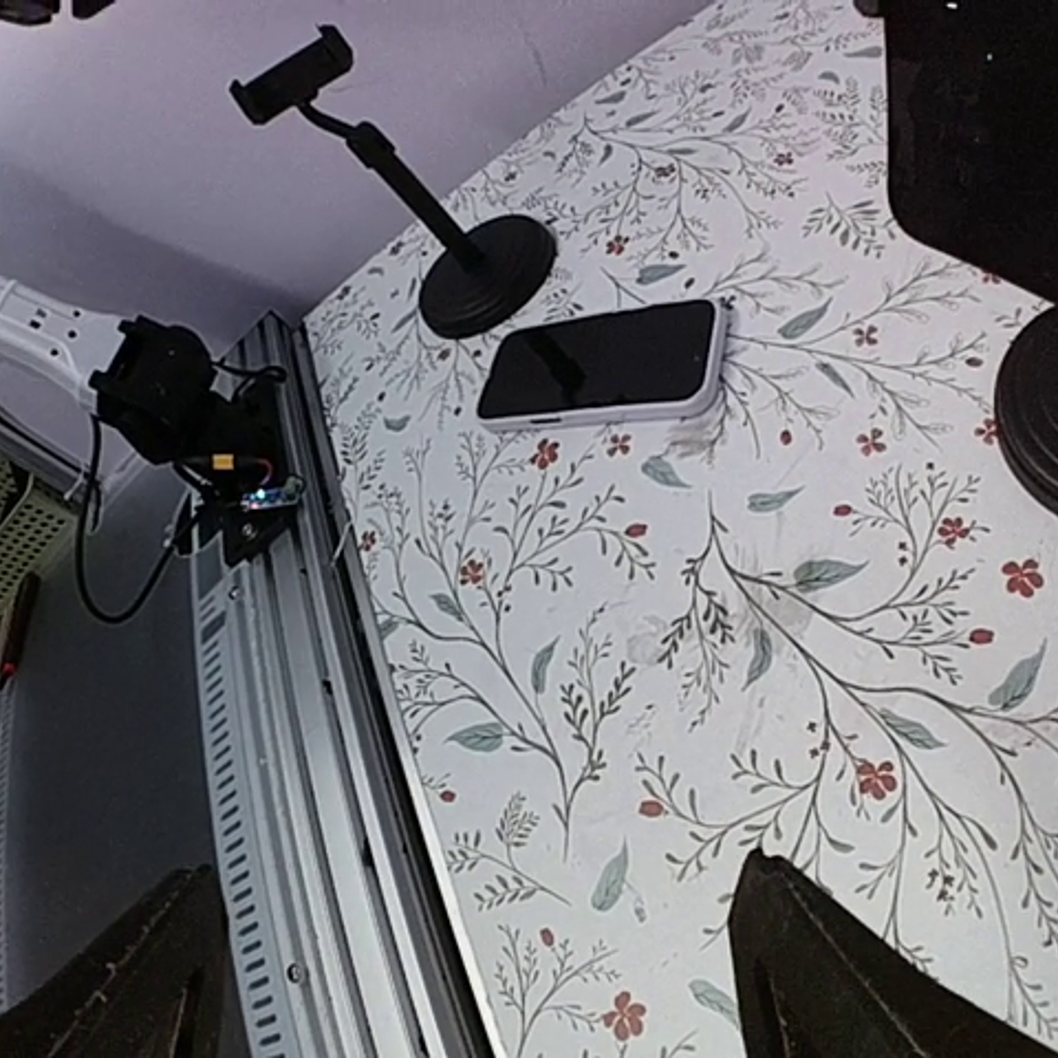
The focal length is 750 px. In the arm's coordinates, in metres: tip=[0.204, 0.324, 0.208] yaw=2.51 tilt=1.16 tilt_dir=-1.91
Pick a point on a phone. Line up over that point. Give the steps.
Phone: pixel (646, 362)
Where the gripper would land: (788, 937)
Error right in the picture ≈ -0.006 m
Error up in the picture ≈ 0.284 m
Picture right, in the arm's axes = (cos(yaw), sin(yaw)) = (cos(2.51), sin(2.51)) = (-0.807, 0.590)
Picture up, in the arm's axes = (-sin(yaw), cos(yaw)) = (-0.590, -0.807)
Move = error right · picture right + error up · picture up = -0.006 · (-0.807, 0.590) + 0.284 · (-0.590, -0.807) = (-0.163, -0.233) m
Target = tip + move = (0.204, 0.324) + (-0.163, -0.233) = (0.041, 0.091) m
Distance to move = √((-0.163)² + (-0.233)²) = 0.284 m
Already lined up (within 0.02 m)? 0.284 ≥ 0.02, so no
